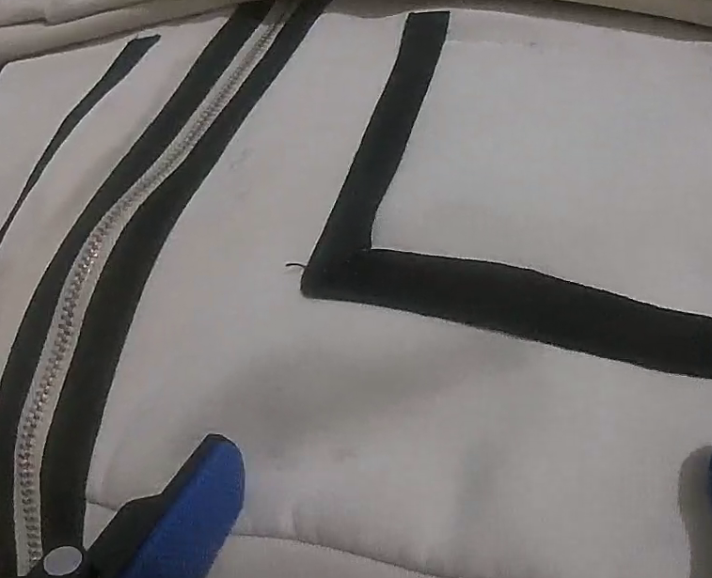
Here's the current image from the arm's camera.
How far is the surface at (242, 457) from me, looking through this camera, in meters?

0.120 m.

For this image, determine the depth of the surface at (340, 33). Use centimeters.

19.5 cm.

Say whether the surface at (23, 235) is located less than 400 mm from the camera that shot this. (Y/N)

Y.

